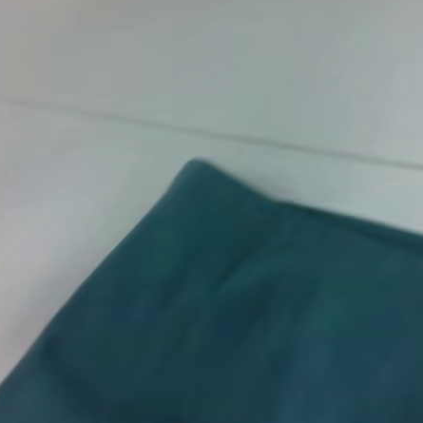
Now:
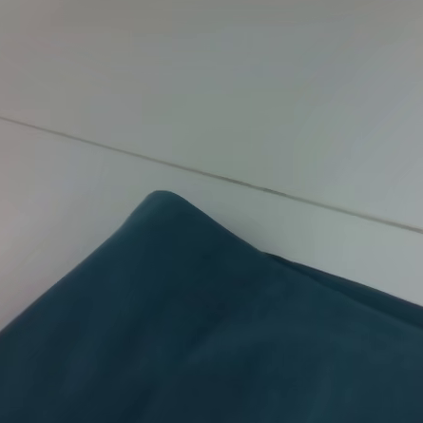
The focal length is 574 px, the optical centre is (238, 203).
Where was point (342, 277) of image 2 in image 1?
[348, 214]
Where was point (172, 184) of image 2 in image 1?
[208, 150]
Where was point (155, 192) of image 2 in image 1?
[190, 160]
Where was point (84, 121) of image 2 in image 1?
[133, 101]
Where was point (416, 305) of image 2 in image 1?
[407, 231]
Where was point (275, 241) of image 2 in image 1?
[293, 190]
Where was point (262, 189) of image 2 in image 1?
[282, 146]
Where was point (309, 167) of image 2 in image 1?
[322, 122]
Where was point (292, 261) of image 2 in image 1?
[306, 205]
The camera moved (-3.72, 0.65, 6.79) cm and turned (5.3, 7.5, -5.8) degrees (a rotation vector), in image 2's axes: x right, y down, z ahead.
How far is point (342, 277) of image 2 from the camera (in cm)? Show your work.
Same point in image 1: (348, 214)
Lens distortion: small
Corrected for the turn = (348, 214) rotated by (-5.3, -7.5, 5.8) degrees = (268, 274)
Parallax in x = 268 - 342 = -74 px
Pixels from centre = 268 - 238 = 30 px
Depth = (focal length · move right - pixels from centre · move ahead) / parallax = (574 · (-3.72) - 30 · 6.79) / (-74) = (-2135.28 - 203.7) / (-74) = -2338.98 / (-74) = 31.6 cm
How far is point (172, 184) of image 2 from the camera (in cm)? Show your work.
Same point in image 1: (208, 150)
Lens distortion: small
Corrected for the turn = (208, 150) rotated by (-5.3, -7.5, 5.8) degrees = (135, 196)
Parallax in x = 135 - 172 = -37 px
Pixels from centre = 135 - 238 = -103 px
Depth = (focal length · move right - pixels from centre · move ahead) / parallax = (574 · (-3.72) - (-103) · 6.79) / (-37) = (-2135.28 - (-699.37)) / (-37) = -1435.91 / (-37) = 38.8 cm
